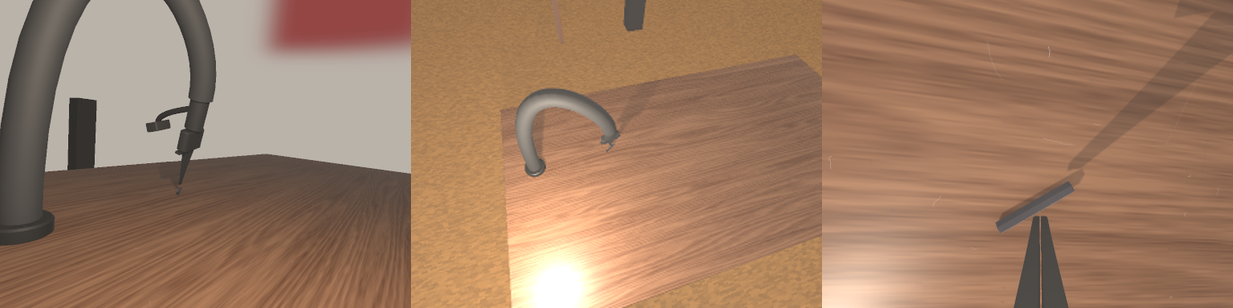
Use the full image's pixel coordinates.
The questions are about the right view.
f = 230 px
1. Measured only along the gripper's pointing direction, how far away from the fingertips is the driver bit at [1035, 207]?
1.3 cm.
